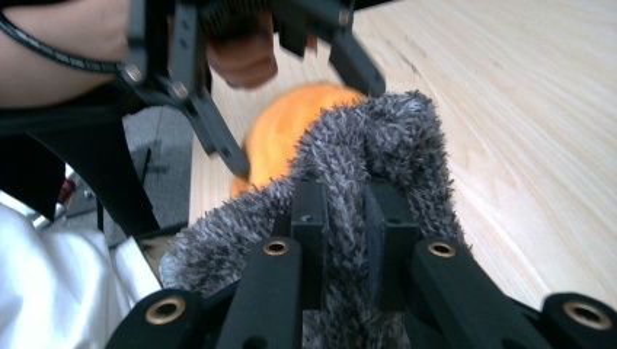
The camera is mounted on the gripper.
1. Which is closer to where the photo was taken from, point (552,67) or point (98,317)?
point (98,317)
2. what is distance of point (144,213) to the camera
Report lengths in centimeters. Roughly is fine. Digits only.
52
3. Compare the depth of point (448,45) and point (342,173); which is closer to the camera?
point (342,173)
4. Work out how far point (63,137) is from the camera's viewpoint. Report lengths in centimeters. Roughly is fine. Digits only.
38
